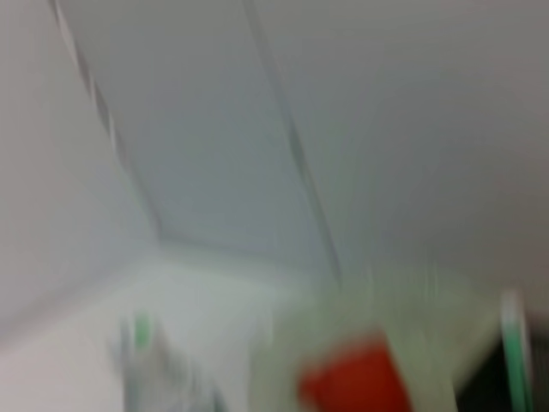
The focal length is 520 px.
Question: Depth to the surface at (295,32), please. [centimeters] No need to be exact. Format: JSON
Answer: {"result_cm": 46}

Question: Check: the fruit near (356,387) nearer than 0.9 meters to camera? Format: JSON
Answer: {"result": true}

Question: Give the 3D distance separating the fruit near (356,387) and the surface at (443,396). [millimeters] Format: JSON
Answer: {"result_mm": 87}

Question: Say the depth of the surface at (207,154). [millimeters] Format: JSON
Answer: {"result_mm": 662}

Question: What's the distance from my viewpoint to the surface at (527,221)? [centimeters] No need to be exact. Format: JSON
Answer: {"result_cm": 39}

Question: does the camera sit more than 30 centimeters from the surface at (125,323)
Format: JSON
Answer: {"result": true}

